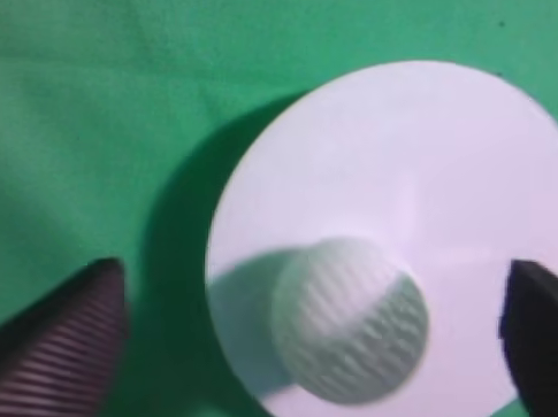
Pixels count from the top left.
1. Is the gripper more to the left than the round white plate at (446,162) is?
yes
2. how far is the round white plate off the gripper line vertically in the hand cam
Report lengths in m.
0.010 meters up
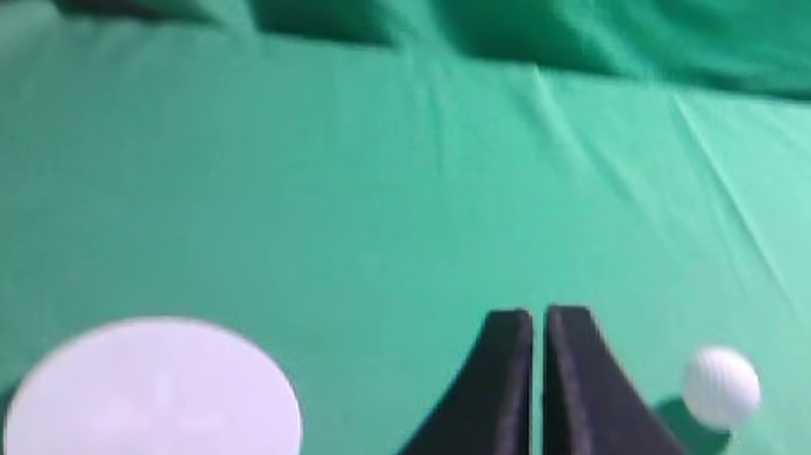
3. Is the gripper more to the left than the plate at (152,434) is?
no
4. how far is the plate off the gripper line vertically in the hand cam
Report lengths in m.
0.175 meters down
